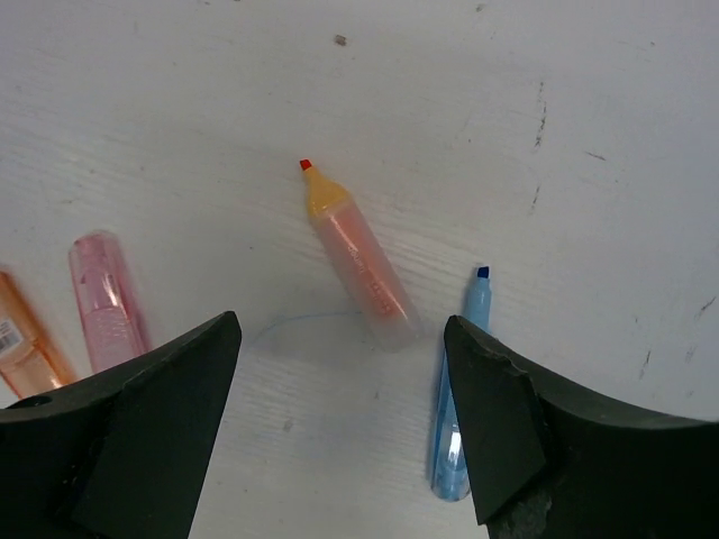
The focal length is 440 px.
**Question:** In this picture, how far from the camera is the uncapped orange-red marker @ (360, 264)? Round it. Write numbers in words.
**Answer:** twenty-one centimetres

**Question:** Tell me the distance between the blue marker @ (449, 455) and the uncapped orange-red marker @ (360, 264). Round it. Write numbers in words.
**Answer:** ten centimetres

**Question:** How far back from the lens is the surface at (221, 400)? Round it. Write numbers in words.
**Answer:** thirteen centimetres

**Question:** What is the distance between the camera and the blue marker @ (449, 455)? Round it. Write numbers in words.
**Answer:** twenty-two centimetres

